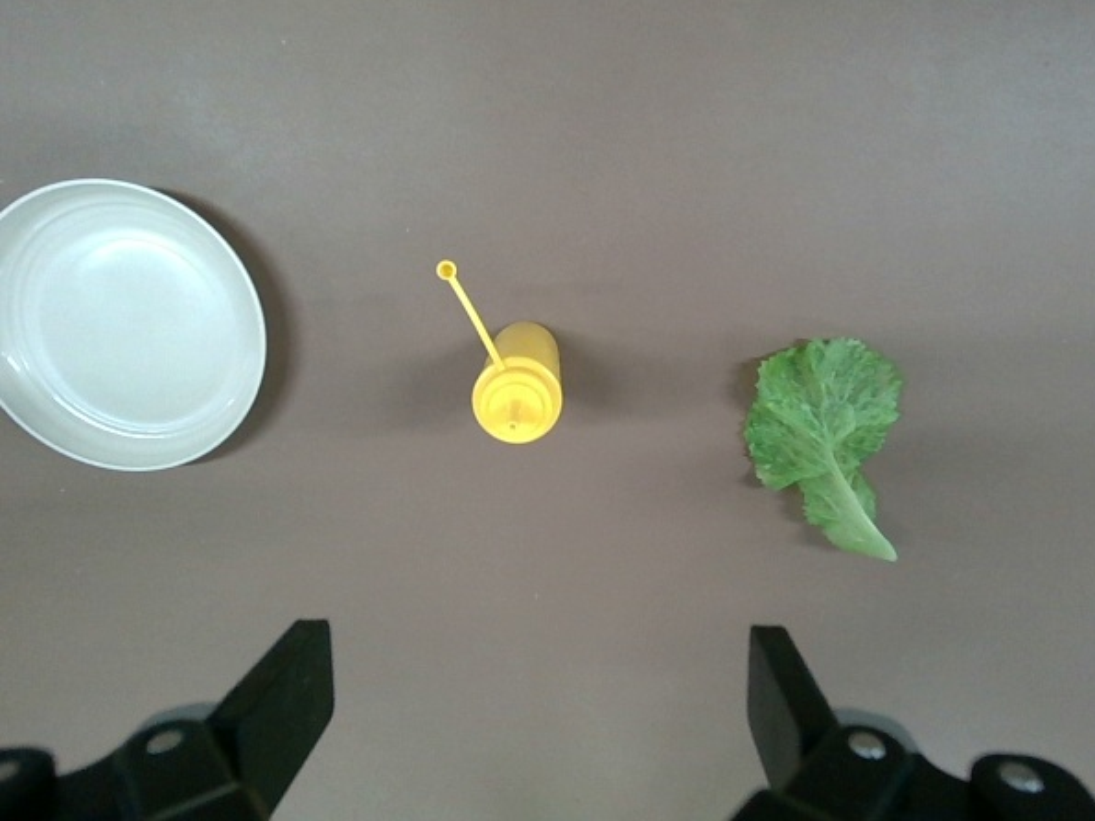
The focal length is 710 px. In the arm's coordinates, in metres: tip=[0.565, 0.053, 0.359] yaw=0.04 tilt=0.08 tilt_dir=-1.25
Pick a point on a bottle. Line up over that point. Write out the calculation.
Bottle: pixel (514, 383)
Going straight down, the gripper lands at: (559, 416)
Offset right in the image ≈ -0.022 m
Offset up in the image ≈ 0.019 m
Image right, in the arm's axes = (cos(yaw), sin(yaw)) = (cos(0.04), sin(0.04)) = (0.999, 0.040)
Image up, in the arm's axes = (-sin(yaw), cos(yaw)) = (-0.040, 0.999)
Move = offset right × image right + offset up × image up = -0.022 × (0.999, 0.040) + 0.019 × (-0.040, 0.999) = (-0.023, 0.018) m
Goal = tip + move = (0.565, 0.053) + (-0.023, 0.018) = (0.542, 0.071) m
Distance to move = √((-0.023)² + 0.018²) = 0.029 m
Lined up before the move (within 0.02 m)? 0.029 ≥ 0.02, so no
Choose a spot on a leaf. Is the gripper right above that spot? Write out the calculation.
Leaf: pixel (825, 435)
Going straight down, the gripper lands at: (559, 416)
Offset right in the image ≈ 0.187 m
Offset up in the image ≈ -0.049 m
Image right, in the arm's axes = (cos(yaw), sin(yaw)) = (cos(0.04), sin(0.04)) = (0.999, 0.040)
Image up, in the arm's axes = (-sin(yaw), cos(yaw)) = (-0.040, 0.999)
Move = offset right × image right + offset up × image up = 0.187 × (0.999, 0.040) + (-0.049) × (-0.040, 0.999) = (0.189, -0.041) m
Goal = tip + move = (0.565, 0.053) + (0.189, -0.041) = (0.754, 0.012) m
Distance to move = √(0.189² + (-0.041)²) = 0.193 m
Lined up (within 0.02 m)? 0.193 ≥ 0.02, so no
